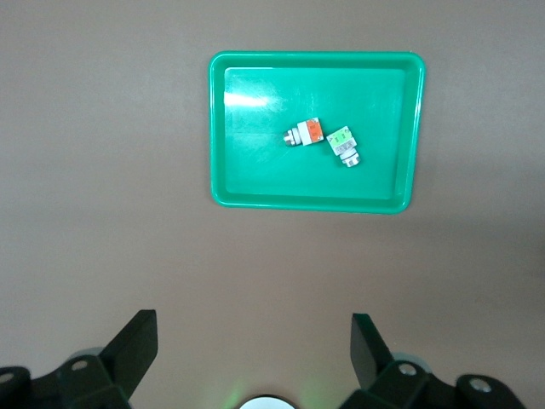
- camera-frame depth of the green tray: 54.8 cm
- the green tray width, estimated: 33.7 cm
